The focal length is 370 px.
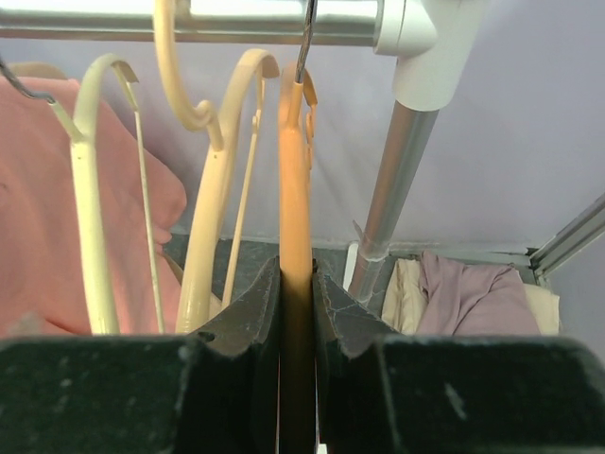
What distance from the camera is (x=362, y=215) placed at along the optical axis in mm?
622

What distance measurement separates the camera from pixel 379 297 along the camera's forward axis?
647mm

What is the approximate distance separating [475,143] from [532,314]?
0.300 meters

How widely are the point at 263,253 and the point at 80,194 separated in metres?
0.516

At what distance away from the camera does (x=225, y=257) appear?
684 mm

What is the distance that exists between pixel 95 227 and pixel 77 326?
30.5 cm

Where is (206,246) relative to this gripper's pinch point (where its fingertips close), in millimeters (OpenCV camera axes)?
(-42, -8, 21)

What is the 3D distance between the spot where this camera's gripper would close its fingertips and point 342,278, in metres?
0.527

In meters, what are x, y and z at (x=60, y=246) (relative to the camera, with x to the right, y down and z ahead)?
(-0.244, 0.018, 0.369)

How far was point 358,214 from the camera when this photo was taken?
2.034ft

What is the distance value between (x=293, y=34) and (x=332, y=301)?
0.318ft

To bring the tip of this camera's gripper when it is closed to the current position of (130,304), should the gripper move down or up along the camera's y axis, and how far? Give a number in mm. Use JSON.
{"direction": "down", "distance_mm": 75}

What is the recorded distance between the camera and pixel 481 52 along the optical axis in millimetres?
376

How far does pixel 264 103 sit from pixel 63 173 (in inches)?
8.86

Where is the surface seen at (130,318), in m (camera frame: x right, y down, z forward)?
(-0.206, 0.108, 0.441)

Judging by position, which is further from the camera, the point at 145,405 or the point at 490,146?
the point at 490,146

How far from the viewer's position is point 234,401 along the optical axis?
0.173 feet

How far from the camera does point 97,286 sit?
0.168m

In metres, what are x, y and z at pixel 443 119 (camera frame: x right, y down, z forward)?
(0.174, -0.133, 0.451)

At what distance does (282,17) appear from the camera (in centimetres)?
12.8

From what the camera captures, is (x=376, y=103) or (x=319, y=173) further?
(x=319, y=173)

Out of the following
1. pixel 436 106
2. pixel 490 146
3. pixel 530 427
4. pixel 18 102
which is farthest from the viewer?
pixel 490 146

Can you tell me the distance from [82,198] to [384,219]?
172mm

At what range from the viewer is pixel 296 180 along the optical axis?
0.143 m

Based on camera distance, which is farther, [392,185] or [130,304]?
[130,304]

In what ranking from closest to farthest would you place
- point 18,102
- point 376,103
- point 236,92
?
point 236,92
point 18,102
point 376,103

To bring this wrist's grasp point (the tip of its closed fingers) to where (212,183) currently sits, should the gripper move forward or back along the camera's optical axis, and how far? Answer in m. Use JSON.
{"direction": "forward", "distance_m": 0.033}
